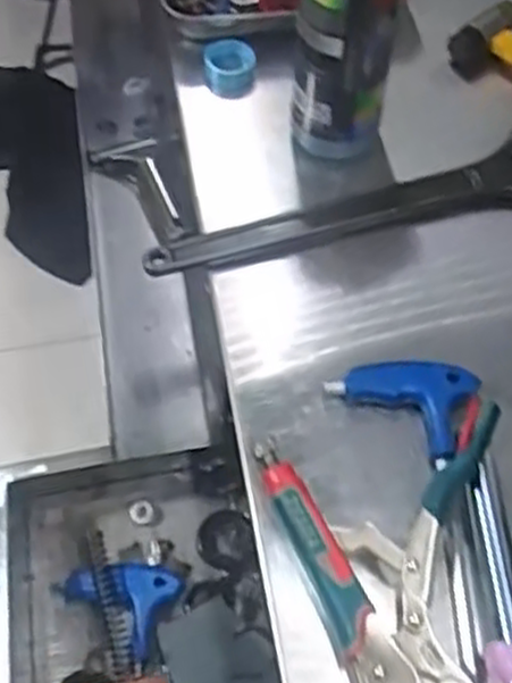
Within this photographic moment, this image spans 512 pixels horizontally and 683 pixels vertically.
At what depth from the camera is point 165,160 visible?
895mm

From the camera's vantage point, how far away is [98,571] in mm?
752

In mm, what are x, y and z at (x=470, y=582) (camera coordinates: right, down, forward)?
(145, 162, 575)

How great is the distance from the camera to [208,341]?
775mm

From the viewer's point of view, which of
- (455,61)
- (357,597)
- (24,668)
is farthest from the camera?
(455,61)

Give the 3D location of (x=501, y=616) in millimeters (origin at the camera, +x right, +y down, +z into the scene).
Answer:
(164, 183, 572)

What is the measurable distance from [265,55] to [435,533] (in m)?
0.495

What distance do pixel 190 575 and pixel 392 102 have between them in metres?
0.511

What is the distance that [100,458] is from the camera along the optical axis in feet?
2.436

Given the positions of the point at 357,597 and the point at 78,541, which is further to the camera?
the point at 78,541

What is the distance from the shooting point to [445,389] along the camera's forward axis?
62.2 cm

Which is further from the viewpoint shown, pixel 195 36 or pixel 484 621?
pixel 195 36

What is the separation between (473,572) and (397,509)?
66 mm

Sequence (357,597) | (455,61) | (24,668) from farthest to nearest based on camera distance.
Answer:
(455,61), (24,668), (357,597)

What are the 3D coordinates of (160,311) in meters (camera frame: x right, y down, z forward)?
(-0.090, -0.029, 0.806)

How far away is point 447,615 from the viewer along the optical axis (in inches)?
22.61

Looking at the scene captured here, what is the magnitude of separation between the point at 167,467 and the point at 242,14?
1.487ft

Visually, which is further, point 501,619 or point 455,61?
point 455,61

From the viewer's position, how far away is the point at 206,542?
783 millimetres

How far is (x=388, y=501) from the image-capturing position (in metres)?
0.606

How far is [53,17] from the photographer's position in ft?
7.398

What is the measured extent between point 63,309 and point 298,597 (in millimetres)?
1281
